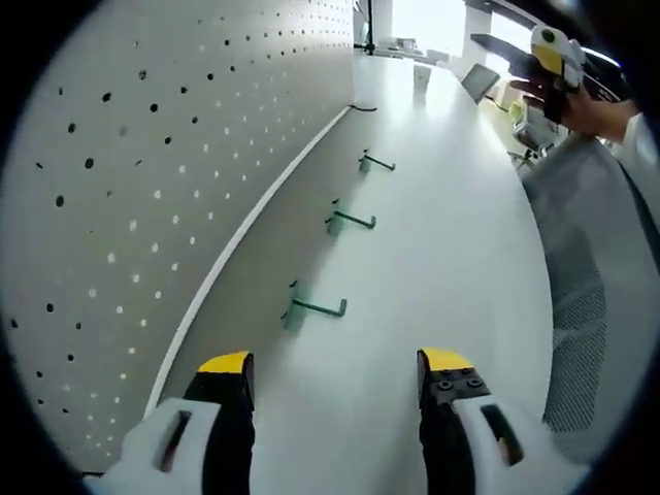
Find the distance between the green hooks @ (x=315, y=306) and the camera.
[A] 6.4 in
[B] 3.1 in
A
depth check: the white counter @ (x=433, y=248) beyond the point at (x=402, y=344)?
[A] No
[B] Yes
B
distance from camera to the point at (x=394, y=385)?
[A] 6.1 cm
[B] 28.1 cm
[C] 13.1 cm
C
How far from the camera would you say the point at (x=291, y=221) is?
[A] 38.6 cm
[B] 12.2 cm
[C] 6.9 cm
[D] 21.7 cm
D
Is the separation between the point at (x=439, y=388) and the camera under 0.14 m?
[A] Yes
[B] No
A
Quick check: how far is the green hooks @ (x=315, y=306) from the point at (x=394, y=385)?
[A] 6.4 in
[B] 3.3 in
B
